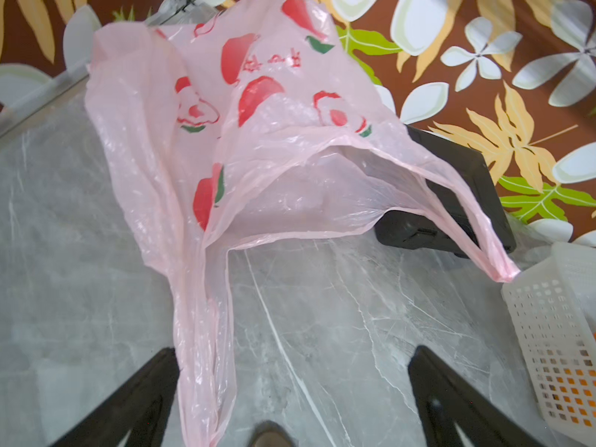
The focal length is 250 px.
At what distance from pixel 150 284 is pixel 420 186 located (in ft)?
1.044

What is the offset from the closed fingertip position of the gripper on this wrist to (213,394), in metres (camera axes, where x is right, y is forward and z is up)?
(-0.068, 0.112, -0.084)

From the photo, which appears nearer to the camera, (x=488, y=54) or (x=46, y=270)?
(x=46, y=270)

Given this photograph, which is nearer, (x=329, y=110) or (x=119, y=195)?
(x=119, y=195)

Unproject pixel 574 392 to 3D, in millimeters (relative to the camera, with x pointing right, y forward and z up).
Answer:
(358, 334, -205)

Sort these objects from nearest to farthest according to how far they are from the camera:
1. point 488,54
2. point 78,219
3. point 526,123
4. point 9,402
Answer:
point 9,402
point 78,219
point 488,54
point 526,123

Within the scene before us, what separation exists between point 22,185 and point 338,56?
13.38 inches

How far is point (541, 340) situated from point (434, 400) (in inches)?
17.31

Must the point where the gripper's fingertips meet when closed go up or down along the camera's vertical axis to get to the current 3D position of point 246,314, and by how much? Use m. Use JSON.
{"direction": "down", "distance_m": 0.043}

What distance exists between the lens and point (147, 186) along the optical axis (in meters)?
0.185

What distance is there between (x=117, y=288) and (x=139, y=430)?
0.650 ft

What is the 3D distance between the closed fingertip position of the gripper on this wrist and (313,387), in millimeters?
208

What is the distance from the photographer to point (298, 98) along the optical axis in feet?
0.739

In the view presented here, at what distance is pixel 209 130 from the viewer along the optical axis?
253 millimetres

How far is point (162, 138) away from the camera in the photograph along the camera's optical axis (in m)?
0.200

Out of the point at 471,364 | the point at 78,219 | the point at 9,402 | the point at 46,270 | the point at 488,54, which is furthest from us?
the point at 488,54

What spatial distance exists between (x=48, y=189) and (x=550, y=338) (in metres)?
0.640

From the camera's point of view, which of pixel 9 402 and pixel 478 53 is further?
pixel 478 53

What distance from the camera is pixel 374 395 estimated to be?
0.291m

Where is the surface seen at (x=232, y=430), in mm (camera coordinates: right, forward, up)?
(-60, 229, -177)

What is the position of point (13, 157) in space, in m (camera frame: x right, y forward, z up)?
(-0.281, 0.240, 0.061)

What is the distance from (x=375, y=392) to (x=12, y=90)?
0.534 metres

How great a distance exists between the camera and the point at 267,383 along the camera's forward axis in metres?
0.253

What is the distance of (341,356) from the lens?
29.3 centimetres

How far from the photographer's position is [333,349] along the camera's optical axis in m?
0.293

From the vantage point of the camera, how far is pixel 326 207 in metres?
0.352

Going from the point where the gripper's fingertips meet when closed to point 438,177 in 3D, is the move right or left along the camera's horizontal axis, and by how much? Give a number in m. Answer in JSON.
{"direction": "right", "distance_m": 0.130}
